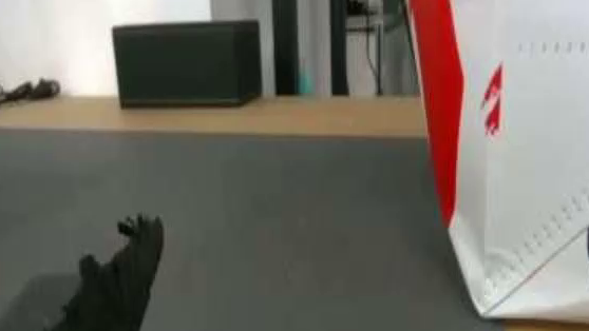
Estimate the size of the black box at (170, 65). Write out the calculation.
Physical size ≈ 22.4 cm
Edge pixels: (116, 67), (260, 62)
Apparent size = √((260 - 116)² + (67 - 62)²) = 144 px
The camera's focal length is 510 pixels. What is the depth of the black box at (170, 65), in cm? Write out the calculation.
Distance = focal length × physical size / apparent size = 510 × 22.4 / 144 = 79.3 cm
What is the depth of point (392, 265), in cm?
31.9
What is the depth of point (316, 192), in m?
0.445
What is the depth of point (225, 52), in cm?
76.4
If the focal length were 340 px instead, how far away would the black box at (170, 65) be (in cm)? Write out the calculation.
Distance = focal length × physical size / apparent size = 340 × 22.4 / 144 = 52.9 cm
